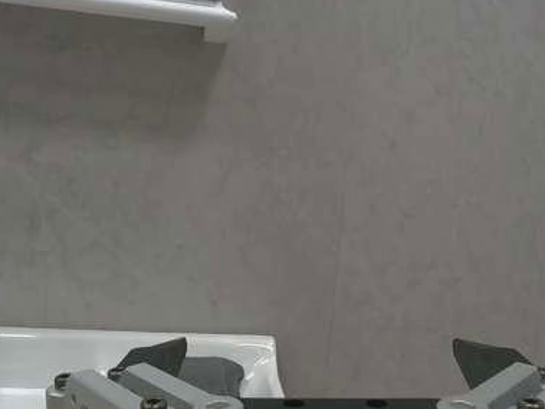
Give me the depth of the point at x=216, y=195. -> 70.5 cm from the camera.
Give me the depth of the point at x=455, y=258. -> 76.0 cm from the camera.
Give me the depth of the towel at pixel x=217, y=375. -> 64.0 cm from the camera.
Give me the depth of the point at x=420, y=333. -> 76.6 cm from the camera.
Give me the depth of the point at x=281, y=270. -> 72.8 cm from the camera.
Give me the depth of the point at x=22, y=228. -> 67.6 cm from the camera.
